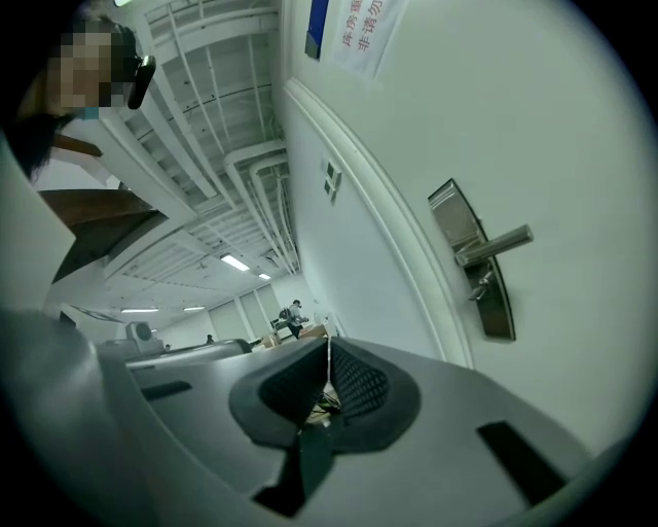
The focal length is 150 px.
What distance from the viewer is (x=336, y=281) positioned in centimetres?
134.3

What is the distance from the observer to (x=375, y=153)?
335 mm

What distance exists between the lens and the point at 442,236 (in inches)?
10.64

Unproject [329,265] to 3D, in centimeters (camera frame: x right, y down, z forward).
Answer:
(0.5, 2.5, 133.6)

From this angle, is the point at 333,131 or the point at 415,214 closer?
the point at 415,214

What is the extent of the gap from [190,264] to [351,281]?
2.68 meters

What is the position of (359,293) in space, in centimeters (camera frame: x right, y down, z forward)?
(18.5, 19.3, 92.8)

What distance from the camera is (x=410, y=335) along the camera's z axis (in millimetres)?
537

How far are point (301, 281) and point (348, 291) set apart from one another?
2544 millimetres

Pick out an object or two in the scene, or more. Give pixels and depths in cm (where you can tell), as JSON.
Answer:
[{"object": "lever", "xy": [501, 244]}, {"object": "key", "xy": [477, 292]}, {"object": "plate", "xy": [455, 217], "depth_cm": 22.2}]

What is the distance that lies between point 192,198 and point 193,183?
0.19 m

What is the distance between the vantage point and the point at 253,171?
1135mm

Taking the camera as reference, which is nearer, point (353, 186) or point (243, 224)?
point (353, 186)

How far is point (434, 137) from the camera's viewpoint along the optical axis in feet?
0.63

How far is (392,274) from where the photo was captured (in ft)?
1.68

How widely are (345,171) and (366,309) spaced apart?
2.503 feet

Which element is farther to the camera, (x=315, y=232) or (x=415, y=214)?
(x=315, y=232)

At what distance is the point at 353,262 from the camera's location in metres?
0.82
